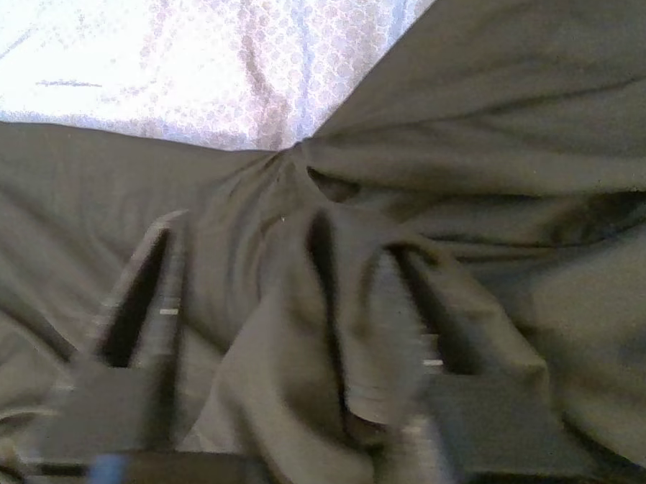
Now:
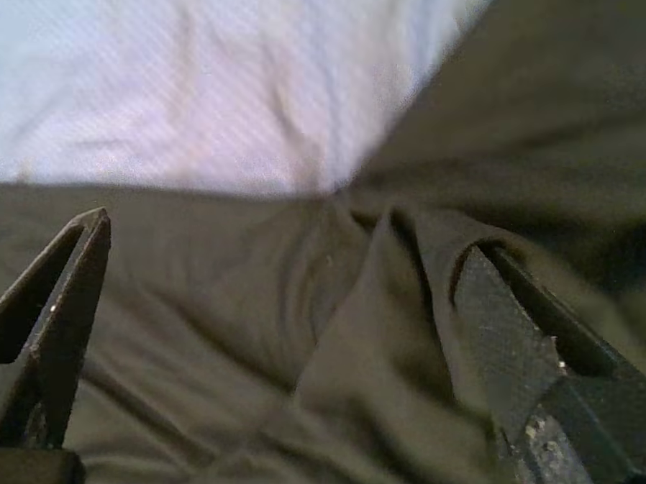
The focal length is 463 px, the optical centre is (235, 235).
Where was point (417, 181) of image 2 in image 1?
[378, 141]
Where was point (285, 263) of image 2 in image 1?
[238, 219]
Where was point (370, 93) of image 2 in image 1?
[344, 52]
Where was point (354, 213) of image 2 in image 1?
[311, 171]
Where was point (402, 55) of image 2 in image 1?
[381, 15]
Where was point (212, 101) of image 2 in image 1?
[186, 48]
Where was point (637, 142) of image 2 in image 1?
[597, 115]
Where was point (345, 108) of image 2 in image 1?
[318, 66]
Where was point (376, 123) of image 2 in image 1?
[347, 83]
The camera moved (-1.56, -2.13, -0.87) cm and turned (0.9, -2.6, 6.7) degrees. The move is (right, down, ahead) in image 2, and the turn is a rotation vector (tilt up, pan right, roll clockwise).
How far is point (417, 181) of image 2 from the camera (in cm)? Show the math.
In image 1: (378, 141)
Lens distortion: small
Corrected for the turn = (378, 141) rotated by (-0.9, 2.6, -6.7) degrees = (389, 130)
Shift in y = 130 - 181 = -51 px
Pixels from centre = 130 - 235 = -105 px
Depth = (focal length × move down - pixels from centre × move ahead) / shift = (463 × (-2.13) - (-105) × (-0.87)) / (-51) = (-986.19 - 91.35) / (-51) = -1077.54 / (-51) = 21.1 cm
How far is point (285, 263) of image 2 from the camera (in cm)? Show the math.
In image 1: (238, 219)
Lens distortion: small
Corrected for the turn = (238, 219) rotated by (-0.9, 2.6, -6.7) degrees = (258, 225)
Shift in y = 225 - 263 = -38 px
Pixels from centre = 225 - 235 = -10 px
Depth = (focal length × move down - pixels from centre × move ahead) / shift = (463 × (-2.13) - (-10) × (-0.87)) / (-38) = (-986.19 - 8.7) / (-38) = -994.89 / (-38) = 26.2 cm
